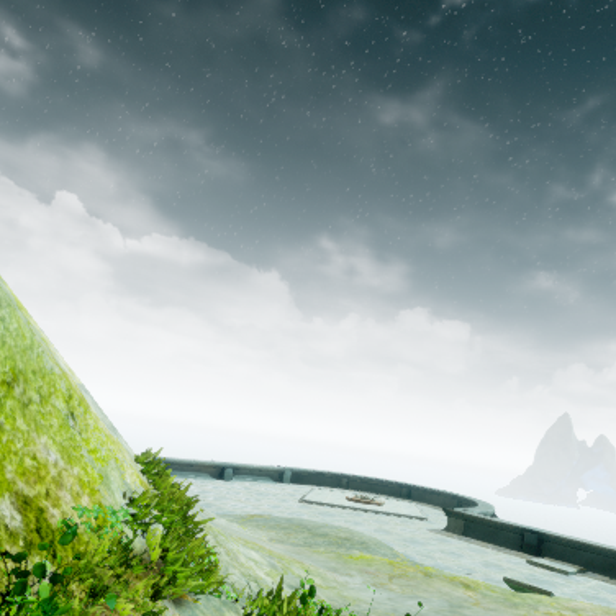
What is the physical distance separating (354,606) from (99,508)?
439 centimetres

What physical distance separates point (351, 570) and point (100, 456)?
19.7 ft

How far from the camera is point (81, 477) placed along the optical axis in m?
5.02

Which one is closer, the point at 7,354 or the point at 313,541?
the point at 7,354

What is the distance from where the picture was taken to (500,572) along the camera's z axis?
13.2 metres

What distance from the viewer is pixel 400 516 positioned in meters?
21.3

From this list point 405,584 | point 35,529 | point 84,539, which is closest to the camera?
point 35,529

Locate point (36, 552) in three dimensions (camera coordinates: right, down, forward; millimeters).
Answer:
(-2018, 1886, 4072)

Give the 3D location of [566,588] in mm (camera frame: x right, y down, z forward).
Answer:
(6773, 7396, 12142)

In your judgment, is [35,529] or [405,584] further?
[405,584]

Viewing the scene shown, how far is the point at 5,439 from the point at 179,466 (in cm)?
2200

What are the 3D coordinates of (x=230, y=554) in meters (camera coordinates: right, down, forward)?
(-1.04, 3.43, 7.03)

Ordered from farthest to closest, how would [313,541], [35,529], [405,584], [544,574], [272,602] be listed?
[544,574]
[313,541]
[405,584]
[272,602]
[35,529]

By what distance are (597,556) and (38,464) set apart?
1654 cm

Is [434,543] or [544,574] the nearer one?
[544,574]

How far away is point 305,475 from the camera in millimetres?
29628

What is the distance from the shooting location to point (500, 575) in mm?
12807

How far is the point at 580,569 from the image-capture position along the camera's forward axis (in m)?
14.3

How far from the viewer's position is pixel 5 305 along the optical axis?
5445mm

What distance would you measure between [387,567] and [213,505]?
1002 centimetres

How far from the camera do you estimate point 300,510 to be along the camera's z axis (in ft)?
65.2

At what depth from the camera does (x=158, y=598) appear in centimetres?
452

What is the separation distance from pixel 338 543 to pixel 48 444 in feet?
29.1
